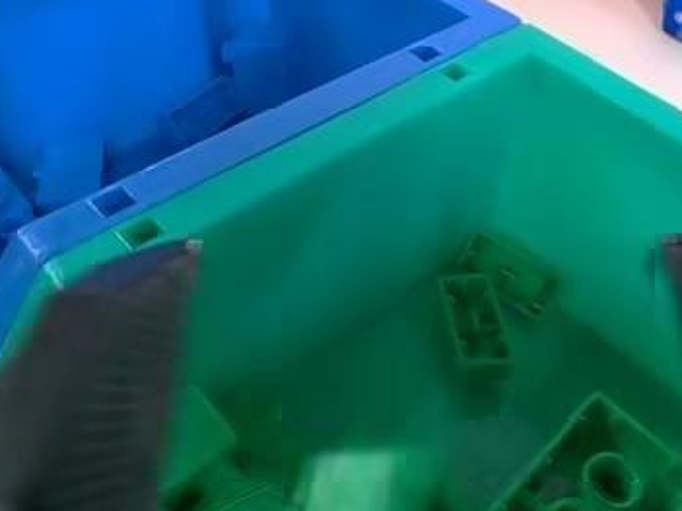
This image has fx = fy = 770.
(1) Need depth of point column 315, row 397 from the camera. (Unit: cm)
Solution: approximately 20.3 cm
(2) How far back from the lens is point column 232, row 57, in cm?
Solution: approximately 27.7 cm
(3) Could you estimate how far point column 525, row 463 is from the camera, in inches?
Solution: approximately 7.6 in
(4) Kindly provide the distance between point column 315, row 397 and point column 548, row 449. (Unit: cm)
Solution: approximately 6.1 cm
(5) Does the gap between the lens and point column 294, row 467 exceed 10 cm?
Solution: yes
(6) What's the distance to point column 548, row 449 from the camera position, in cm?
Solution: approximately 17.4 cm
